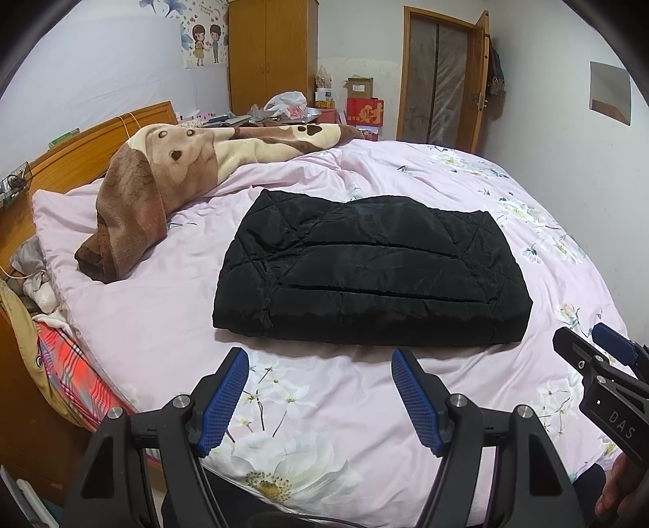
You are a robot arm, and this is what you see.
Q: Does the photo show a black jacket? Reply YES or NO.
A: YES
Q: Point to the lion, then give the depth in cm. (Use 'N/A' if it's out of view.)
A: N/A
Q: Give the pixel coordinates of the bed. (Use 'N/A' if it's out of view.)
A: (162, 325)
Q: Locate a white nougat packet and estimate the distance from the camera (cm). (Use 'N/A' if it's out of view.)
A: N/A
